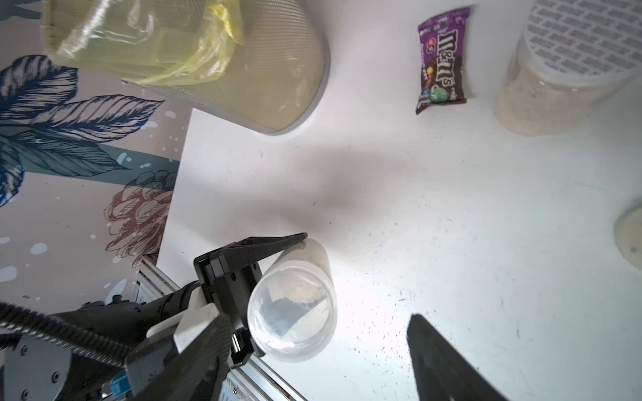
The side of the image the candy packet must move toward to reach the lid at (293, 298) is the left.
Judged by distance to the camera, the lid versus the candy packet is closer.
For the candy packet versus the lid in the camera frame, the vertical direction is up.
